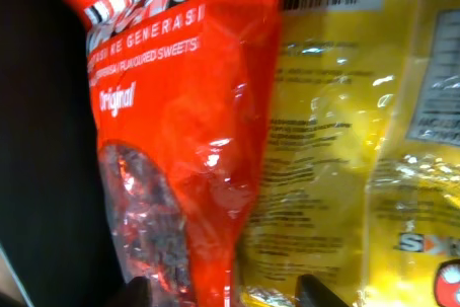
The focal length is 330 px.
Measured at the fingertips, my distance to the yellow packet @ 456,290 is 7cm.
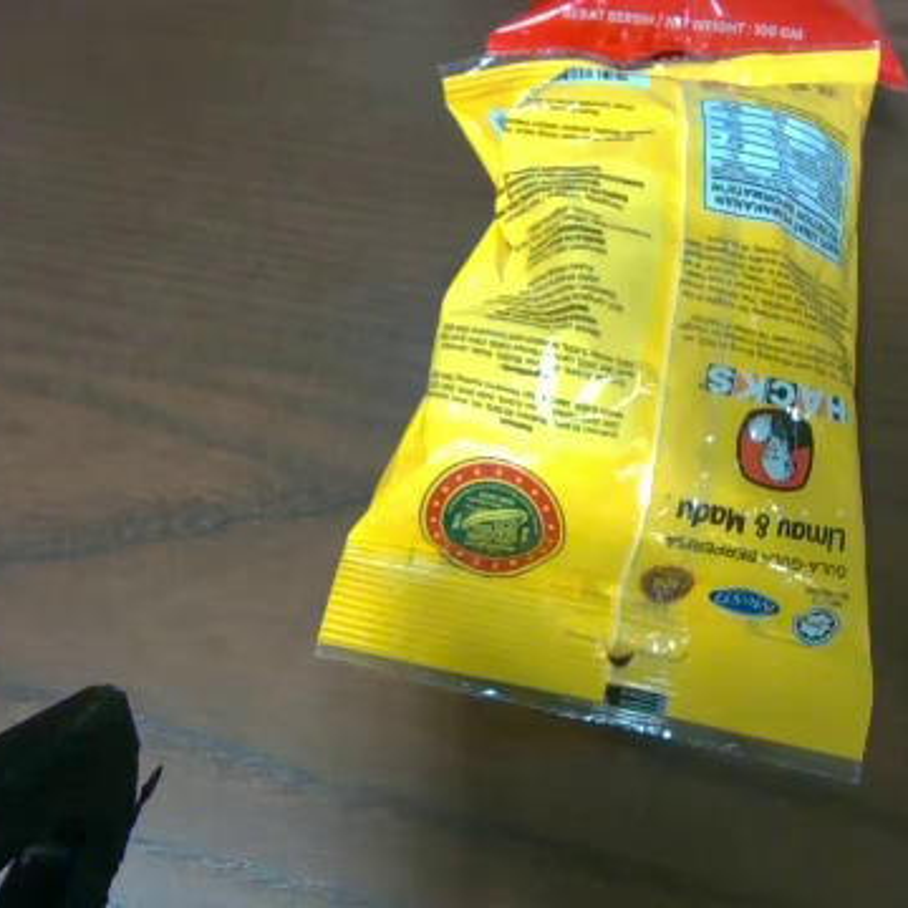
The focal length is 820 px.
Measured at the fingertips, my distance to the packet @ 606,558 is 7cm.
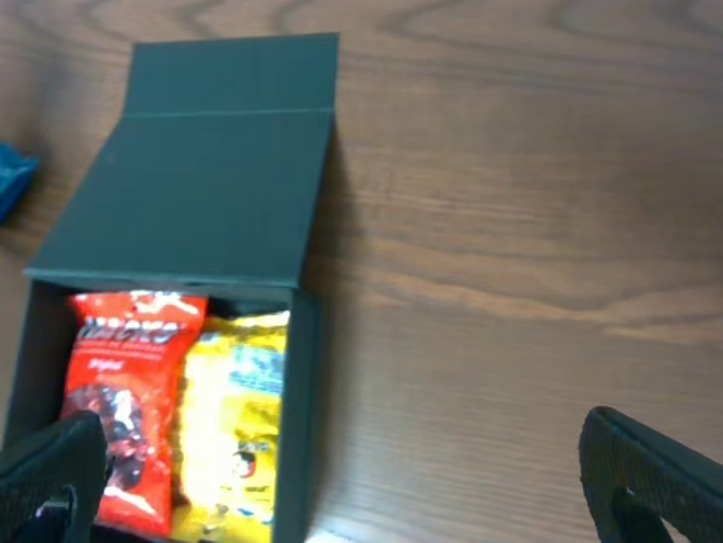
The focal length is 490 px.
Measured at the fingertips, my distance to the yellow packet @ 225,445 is 26cm.
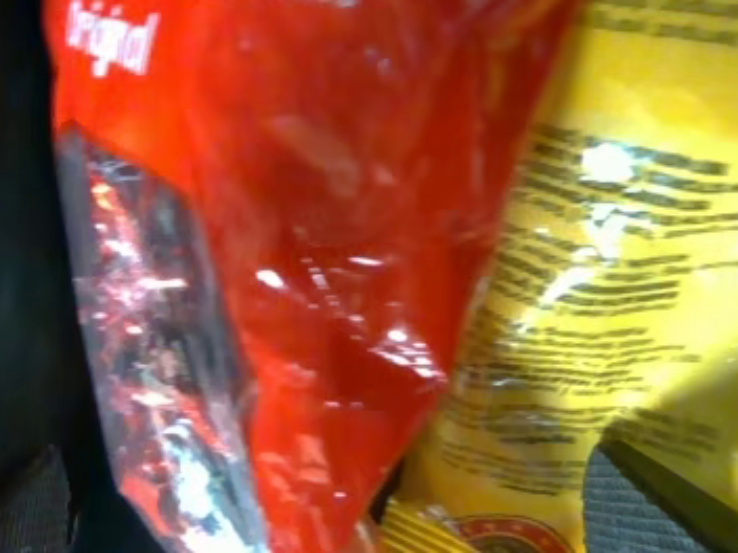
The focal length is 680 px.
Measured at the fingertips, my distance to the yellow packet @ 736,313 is 6cm.
